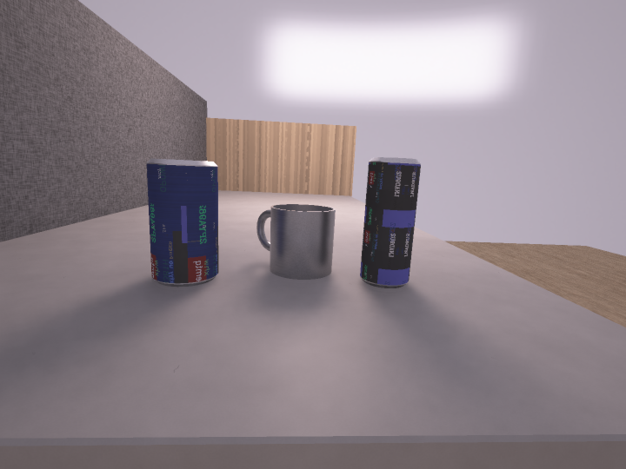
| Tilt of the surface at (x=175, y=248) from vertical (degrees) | 0° |
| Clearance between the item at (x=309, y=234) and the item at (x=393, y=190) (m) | 0.035m |
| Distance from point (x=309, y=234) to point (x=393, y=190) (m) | 0.098m |
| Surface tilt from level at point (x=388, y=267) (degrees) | 90° |
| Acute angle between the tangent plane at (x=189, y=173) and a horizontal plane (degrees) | 90° |
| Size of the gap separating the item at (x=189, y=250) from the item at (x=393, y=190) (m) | 0.155m |
